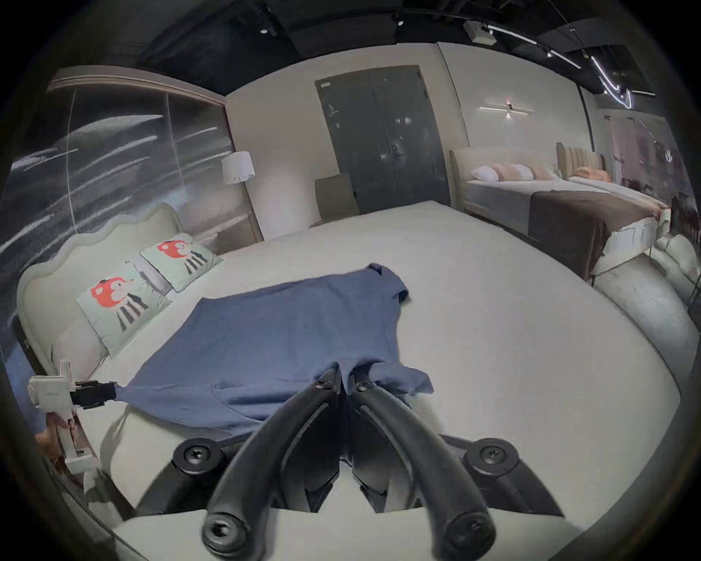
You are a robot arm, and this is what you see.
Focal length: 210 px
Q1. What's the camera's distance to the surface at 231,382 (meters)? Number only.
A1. 0.247

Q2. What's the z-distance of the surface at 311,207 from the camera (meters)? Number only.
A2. 2.706

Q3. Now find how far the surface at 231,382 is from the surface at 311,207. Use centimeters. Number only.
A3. 274.8

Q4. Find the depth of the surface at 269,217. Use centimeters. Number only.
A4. 274.0

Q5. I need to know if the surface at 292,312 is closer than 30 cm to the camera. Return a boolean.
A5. False

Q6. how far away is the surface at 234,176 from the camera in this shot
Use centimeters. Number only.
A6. 184.3

